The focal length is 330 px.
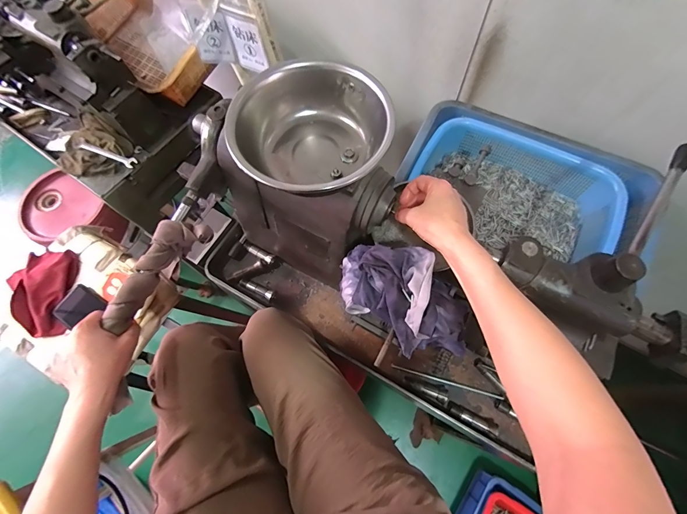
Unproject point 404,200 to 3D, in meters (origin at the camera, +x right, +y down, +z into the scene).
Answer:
(0.079, -0.073, 0.429)

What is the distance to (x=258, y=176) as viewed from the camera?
343 mm

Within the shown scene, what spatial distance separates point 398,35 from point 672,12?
1.471ft

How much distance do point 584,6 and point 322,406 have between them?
0.703 m

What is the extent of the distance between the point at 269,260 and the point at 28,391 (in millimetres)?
1274

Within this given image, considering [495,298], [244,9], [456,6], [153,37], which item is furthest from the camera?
[153,37]

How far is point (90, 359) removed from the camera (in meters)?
0.368

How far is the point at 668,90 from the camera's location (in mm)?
533

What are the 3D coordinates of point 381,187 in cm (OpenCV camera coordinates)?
(4.7, -8.6, 40.7)

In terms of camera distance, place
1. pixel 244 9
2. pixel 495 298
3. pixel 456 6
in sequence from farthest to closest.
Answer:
pixel 456 6 → pixel 244 9 → pixel 495 298

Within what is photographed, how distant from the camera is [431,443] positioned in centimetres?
112.8

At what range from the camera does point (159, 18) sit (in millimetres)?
901

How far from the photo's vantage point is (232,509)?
1.252 ft

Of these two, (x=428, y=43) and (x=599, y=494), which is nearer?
(x=599, y=494)

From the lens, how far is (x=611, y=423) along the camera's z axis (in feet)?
0.709

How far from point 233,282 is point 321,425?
33.6cm

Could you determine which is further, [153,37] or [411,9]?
[153,37]

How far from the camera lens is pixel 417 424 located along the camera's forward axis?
3.768 ft

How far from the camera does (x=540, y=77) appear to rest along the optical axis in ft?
2.027

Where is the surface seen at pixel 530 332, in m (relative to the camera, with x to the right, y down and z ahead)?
(0.152, 0.062, 0.268)

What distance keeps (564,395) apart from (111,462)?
923mm

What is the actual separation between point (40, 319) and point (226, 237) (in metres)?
0.381
